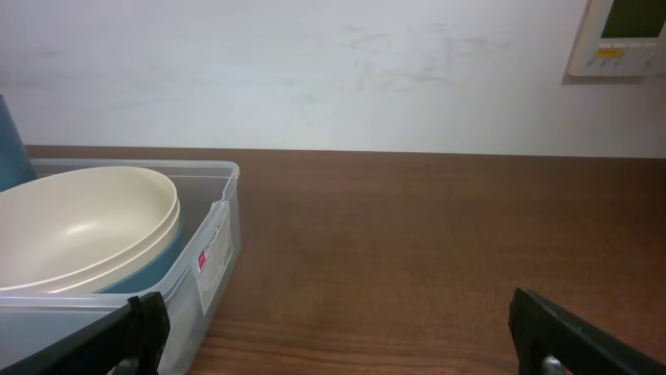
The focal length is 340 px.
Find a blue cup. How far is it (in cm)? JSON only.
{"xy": [17, 172], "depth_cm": 32.5}
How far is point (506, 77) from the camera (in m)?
0.536
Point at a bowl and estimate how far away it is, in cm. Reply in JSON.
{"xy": [86, 217], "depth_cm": 34.6}
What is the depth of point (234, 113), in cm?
60.3
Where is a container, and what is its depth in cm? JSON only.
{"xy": [40, 317], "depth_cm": 20.3}
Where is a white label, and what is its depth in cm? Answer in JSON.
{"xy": [215, 254], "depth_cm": 28.8}
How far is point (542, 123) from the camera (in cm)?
56.5
